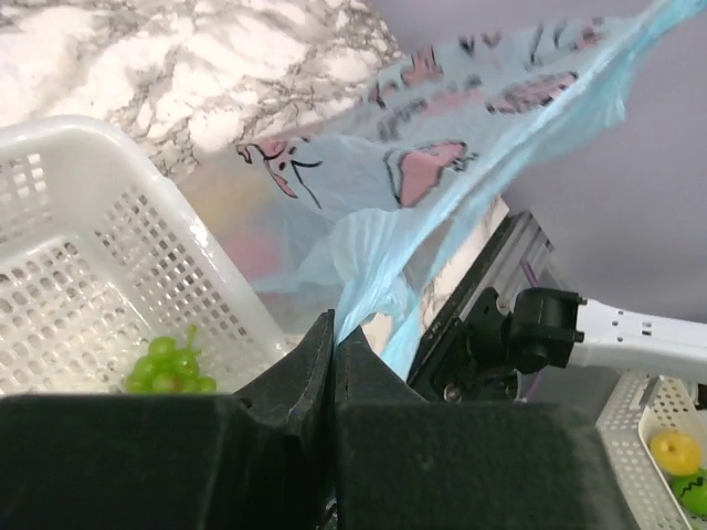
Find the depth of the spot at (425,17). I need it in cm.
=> 66.9 cm.
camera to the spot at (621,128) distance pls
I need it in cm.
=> 61.3 cm.
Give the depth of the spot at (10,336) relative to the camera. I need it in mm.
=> 300 mm.
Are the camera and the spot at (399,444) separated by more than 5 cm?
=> No.
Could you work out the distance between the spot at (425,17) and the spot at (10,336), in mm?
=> 674 mm.
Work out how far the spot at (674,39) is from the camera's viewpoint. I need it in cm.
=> 52.9 cm.
